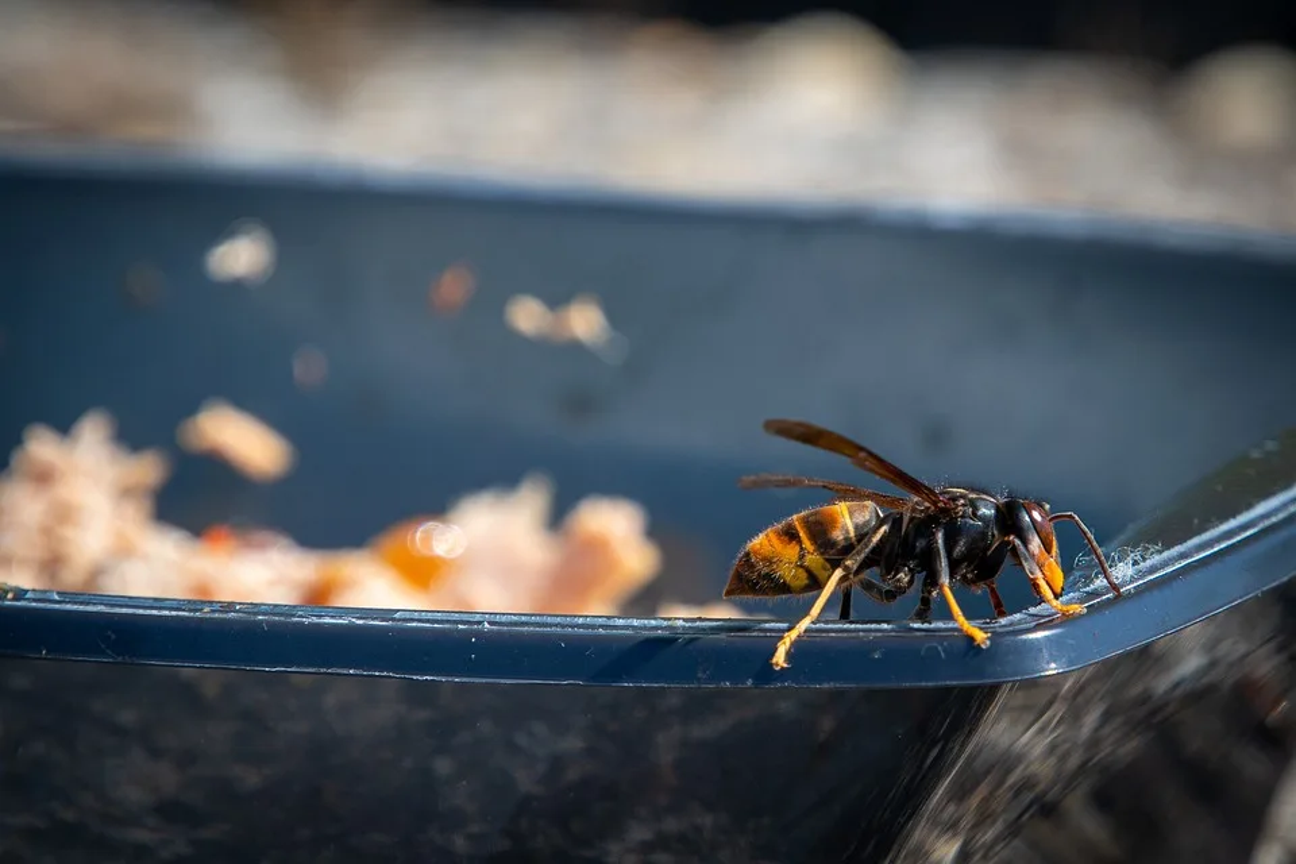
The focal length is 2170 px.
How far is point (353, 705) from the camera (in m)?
0.107
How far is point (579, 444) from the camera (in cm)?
18.6
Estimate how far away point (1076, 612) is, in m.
0.104
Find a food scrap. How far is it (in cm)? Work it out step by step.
Position in the image: (567, 324)
Edge pixels: (504, 307), (627, 343)
Span in pixels = √((627 − 504)² + (343 − 307)²) = 128 px
True span ≈ 1.1 cm
Depth = focal length × true span / span in pixels = 2170 × 1.1 / 128 = 18.6 cm
